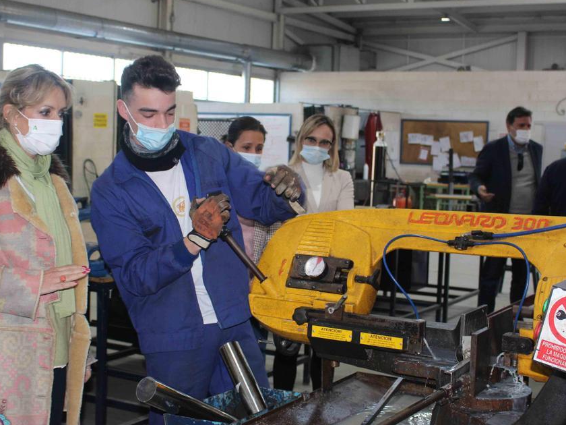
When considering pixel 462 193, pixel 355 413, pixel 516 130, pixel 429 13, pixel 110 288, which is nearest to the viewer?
pixel 355 413

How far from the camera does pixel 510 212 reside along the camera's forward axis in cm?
444

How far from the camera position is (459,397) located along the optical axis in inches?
57.3

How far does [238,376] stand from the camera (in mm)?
1690

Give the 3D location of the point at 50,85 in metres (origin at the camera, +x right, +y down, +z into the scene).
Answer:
(-0.56, -0.31, 1.88)

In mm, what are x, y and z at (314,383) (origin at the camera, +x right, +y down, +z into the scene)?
(133, 723, 3307)

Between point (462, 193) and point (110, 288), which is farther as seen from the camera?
point (462, 193)

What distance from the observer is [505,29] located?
15.4 meters

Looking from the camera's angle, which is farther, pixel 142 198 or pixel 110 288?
pixel 110 288

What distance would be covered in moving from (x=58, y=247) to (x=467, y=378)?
3.33ft

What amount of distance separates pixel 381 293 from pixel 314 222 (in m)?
4.44

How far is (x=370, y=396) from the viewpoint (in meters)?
1.64

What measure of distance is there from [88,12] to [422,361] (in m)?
10.7

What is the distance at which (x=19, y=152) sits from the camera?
1862 millimetres

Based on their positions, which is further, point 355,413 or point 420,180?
point 420,180

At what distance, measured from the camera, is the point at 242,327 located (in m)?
1.99

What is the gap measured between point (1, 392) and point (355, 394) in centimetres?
81

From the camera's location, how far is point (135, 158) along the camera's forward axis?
73.9 inches

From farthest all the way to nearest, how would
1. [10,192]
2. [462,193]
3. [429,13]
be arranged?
[429,13]
[462,193]
[10,192]

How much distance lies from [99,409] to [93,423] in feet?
1.04

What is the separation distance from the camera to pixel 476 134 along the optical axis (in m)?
12.7

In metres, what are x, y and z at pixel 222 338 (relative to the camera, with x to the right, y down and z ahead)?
(-0.15, 0.31, 1.92)

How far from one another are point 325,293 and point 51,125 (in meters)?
0.77
